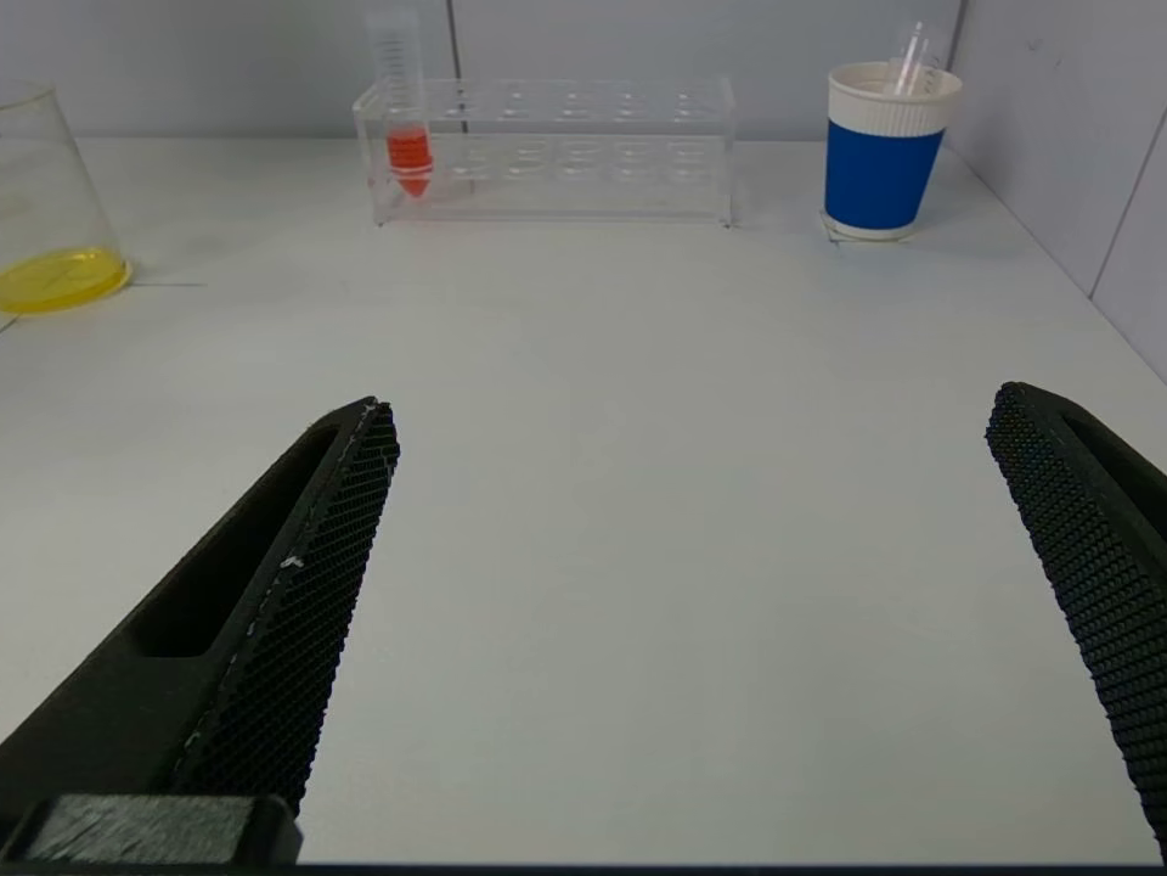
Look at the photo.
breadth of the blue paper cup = 0.06 metres
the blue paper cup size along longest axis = 0.11 metres
